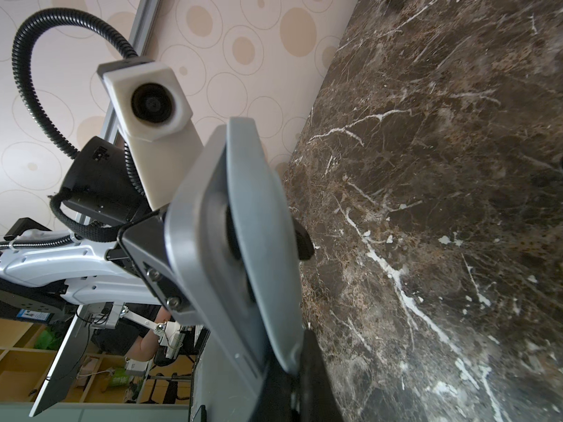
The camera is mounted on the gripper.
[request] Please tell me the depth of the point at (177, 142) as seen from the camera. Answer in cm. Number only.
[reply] 15.4
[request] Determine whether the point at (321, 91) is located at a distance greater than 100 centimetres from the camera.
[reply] no
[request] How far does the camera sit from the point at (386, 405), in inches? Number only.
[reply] 8.6
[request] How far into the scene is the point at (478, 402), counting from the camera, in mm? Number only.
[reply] 160
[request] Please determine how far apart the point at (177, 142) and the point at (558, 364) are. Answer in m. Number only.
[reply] 0.266
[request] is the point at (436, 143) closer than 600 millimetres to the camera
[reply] yes
